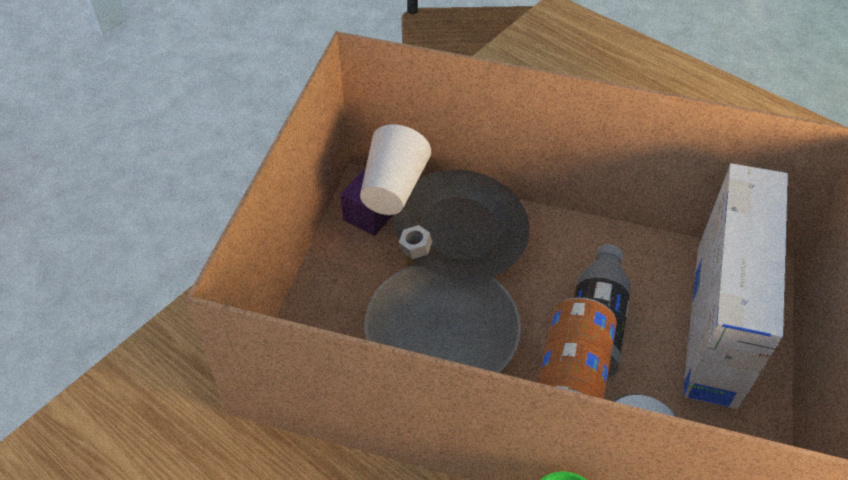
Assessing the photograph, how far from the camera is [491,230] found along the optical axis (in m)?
1.015

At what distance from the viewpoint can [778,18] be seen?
2.926 metres

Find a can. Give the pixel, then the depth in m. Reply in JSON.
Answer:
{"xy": [579, 347], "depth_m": 0.823}

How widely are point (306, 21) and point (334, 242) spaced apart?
199.3cm

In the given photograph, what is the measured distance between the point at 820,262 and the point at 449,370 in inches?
19.30

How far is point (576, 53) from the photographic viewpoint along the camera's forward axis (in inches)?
51.73

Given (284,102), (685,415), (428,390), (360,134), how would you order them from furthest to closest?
(284,102) → (360,134) → (685,415) → (428,390)

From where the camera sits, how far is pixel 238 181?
242.0 centimetres

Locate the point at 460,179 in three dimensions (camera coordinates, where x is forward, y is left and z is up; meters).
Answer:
(1.046, -0.045, 0.075)

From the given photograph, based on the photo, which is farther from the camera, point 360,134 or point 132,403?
point 360,134

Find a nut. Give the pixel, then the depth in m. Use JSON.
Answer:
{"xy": [416, 248], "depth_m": 0.951}

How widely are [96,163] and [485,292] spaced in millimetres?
1819

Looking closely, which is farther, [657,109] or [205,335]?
[657,109]

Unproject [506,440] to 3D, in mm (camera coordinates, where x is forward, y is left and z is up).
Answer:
(785, -77, -187)

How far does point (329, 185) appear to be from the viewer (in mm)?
1090

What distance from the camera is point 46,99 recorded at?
103.56 inches

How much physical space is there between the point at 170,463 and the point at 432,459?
0.906ft

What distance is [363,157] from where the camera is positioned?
1140 millimetres

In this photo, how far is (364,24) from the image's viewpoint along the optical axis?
9.458 feet
